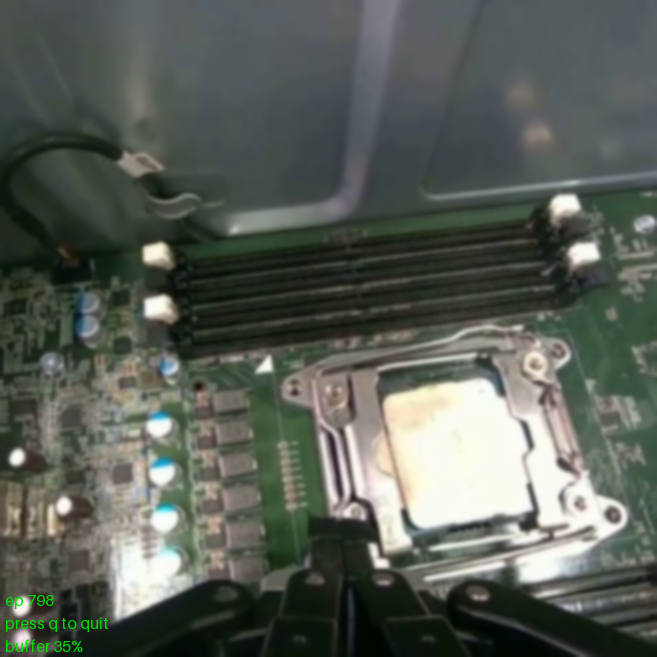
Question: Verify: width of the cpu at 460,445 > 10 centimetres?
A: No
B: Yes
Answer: A

